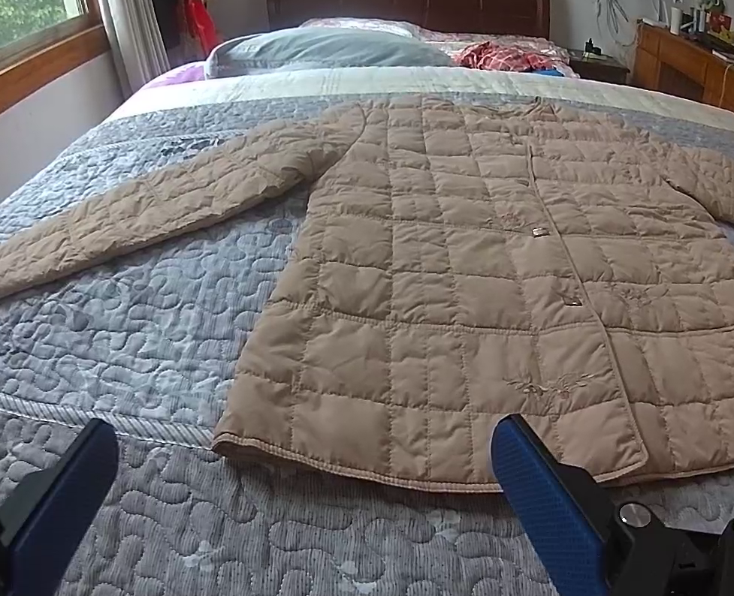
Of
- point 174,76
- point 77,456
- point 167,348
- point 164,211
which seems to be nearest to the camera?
point 77,456

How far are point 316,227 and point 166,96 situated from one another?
632mm

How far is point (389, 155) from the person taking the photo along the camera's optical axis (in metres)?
0.50

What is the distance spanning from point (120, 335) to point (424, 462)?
10.00 inches

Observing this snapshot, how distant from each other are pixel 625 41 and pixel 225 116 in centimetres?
301.2

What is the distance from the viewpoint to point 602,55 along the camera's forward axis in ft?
7.93

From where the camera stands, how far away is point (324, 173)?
47.9 cm

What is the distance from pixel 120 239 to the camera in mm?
404

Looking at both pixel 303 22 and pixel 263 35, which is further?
pixel 303 22

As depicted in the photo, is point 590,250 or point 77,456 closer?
point 77,456

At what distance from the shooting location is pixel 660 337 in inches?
11.88

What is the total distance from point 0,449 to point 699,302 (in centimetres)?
57.0

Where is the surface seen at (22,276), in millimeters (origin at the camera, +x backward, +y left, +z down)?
(-365, 339, -20)

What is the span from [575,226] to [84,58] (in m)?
1.94

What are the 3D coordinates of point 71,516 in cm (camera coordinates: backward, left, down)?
(-7.5, 6.1, 4.7)

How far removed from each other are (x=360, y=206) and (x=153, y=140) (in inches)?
16.38

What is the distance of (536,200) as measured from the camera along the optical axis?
1.418 ft

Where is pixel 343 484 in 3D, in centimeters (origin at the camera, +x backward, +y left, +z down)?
(-25.1, 1.1, 10.7)

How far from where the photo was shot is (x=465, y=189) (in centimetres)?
44.5

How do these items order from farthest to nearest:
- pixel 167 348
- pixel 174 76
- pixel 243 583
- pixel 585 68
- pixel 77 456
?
pixel 585 68 > pixel 174 76 > pixel 167 348 > pixel 243 583 > pixel 77 456

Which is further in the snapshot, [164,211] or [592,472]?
[164,211]

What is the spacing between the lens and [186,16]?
1.93 meters

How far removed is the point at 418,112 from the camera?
1.951 ft
